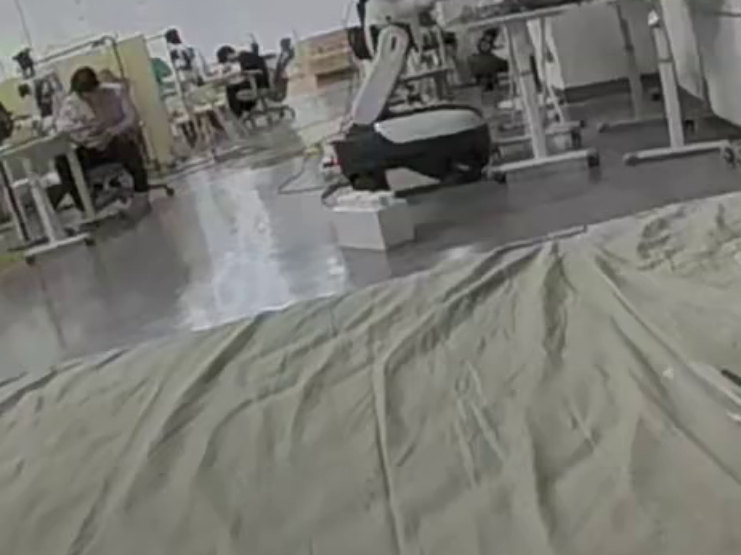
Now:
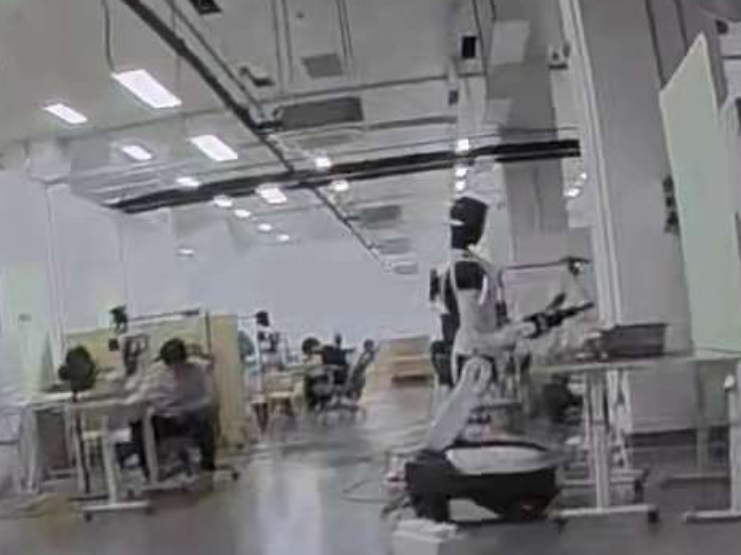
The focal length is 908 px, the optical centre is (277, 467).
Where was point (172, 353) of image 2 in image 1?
[83, 83]
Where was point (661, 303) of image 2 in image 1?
out of view
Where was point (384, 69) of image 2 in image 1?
out of view
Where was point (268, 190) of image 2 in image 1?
out of view
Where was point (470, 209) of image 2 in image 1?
out of view
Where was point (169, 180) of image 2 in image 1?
out of view
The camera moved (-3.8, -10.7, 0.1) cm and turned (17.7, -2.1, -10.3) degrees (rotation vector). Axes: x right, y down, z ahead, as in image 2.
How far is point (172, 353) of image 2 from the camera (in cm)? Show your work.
In image 1: (83, 83)
Lens distortion: too large to triangulate
Estimated depth ≈ 639.3 cm
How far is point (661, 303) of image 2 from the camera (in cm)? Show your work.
In image 1: out of view, so can't triangulate
Estimated depth ≈ 551.2 cm
